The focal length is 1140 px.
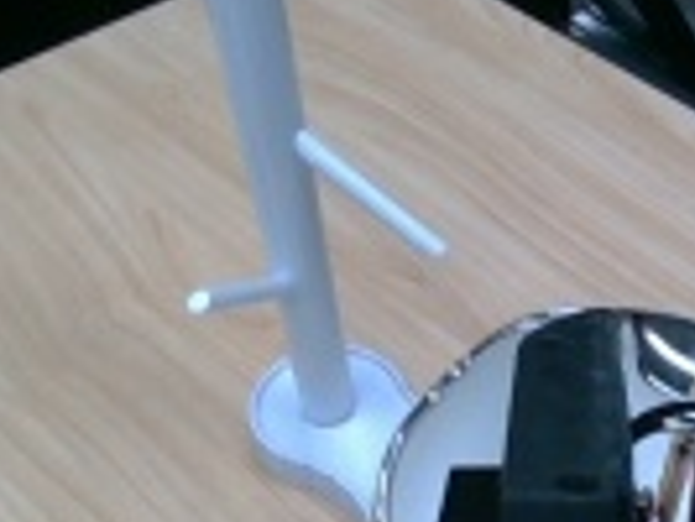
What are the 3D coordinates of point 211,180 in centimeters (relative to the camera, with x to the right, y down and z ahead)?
(-6.0, -3.7, 56.6)

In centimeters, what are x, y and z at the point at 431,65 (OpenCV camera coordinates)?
(4.6, -10.2, 61.3)

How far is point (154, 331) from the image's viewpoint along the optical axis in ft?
1.626

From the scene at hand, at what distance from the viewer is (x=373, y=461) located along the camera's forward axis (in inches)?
16.25

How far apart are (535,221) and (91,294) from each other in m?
0.194

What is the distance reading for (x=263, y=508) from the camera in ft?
1.379

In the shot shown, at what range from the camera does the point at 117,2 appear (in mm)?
1459

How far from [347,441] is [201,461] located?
0.058 m

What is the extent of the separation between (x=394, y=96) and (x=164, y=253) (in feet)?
0.484

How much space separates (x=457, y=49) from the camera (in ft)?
2.035

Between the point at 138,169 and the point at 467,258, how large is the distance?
170 mm

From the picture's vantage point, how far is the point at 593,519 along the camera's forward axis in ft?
0.245

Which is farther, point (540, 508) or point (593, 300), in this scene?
point (593, 300)

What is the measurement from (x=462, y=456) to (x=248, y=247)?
0.712 ft

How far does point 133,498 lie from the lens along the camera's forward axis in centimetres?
43.3

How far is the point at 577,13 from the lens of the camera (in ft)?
5.973

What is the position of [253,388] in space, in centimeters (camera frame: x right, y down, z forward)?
(-3.5, 5.1, 46.4)

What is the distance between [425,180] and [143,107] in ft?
0.516

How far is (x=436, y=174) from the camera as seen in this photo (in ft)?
1.799
